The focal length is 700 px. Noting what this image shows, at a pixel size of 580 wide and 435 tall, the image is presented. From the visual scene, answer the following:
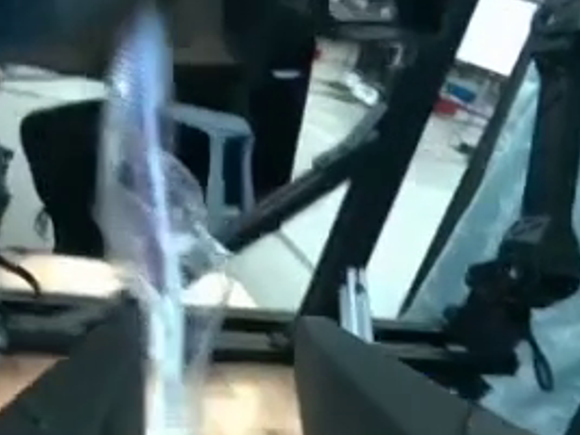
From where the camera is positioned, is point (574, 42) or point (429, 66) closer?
point (429, 66)

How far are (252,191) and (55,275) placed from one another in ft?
5.18

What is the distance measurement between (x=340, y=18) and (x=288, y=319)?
54.5 centimetres

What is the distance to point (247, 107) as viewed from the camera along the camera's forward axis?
2.12 metres

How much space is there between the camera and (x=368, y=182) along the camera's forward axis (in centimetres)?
63.7

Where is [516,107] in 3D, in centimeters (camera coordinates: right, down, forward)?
(76.5, -38.2, 262.3)

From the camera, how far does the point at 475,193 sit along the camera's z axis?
2705 millimetres

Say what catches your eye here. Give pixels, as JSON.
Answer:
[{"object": "clear-wrapped toothbrush", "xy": [152, 252]}]

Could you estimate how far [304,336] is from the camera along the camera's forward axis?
10.3 cm

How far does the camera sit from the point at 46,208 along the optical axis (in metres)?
2.09

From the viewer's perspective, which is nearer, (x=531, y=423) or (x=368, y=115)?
(x=368, y=115)

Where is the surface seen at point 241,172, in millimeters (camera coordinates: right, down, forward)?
(-154, -137, 2132)

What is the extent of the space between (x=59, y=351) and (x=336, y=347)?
52.3cm

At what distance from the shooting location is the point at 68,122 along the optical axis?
2025 millimetres

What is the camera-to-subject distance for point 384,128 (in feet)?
2.03

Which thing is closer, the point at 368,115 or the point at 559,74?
the point at 368,115

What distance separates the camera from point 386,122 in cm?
61.6

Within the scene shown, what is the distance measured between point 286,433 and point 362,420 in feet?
1.75
